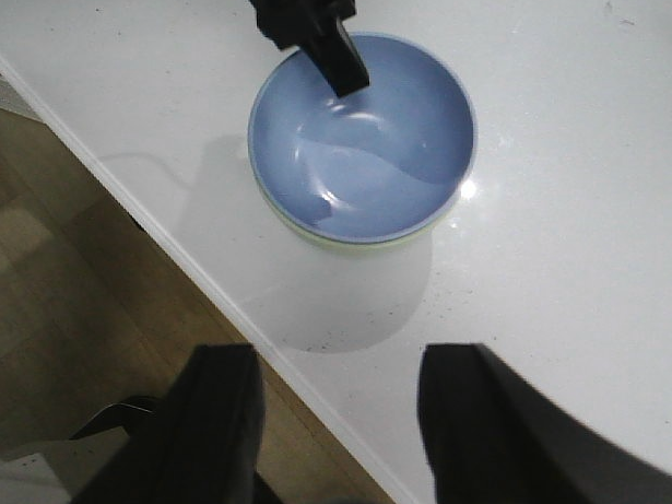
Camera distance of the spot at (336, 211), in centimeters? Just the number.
36.4
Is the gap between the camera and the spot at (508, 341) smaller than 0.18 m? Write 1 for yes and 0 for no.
0
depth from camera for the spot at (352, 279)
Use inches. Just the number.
14.2
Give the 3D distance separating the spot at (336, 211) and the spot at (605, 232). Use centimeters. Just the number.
18.5
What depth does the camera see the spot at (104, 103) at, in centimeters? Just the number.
42.1
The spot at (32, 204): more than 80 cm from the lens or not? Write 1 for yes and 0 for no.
1
